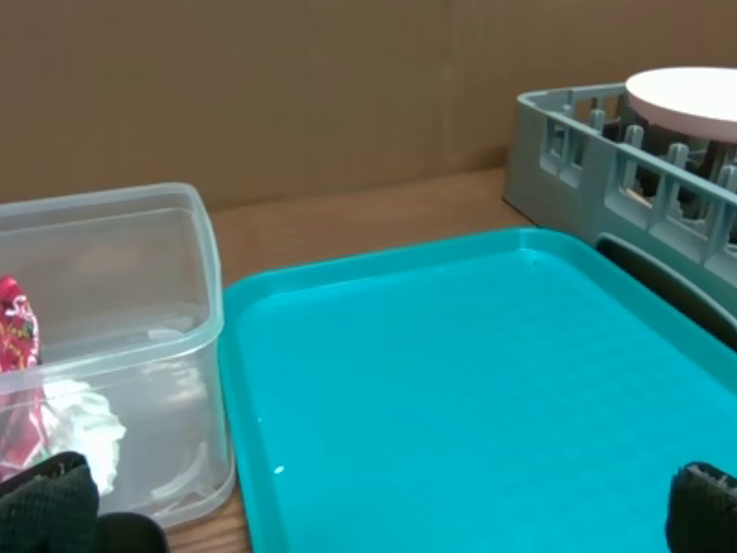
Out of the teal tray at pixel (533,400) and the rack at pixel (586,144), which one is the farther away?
the rack
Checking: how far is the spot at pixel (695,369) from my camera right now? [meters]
0.372 meters
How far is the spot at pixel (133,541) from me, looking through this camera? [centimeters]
23.6 centimeters
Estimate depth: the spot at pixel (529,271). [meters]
0.477 meters
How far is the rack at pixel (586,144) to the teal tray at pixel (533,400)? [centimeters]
23.4 centimeters
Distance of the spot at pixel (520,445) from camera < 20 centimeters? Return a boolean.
false
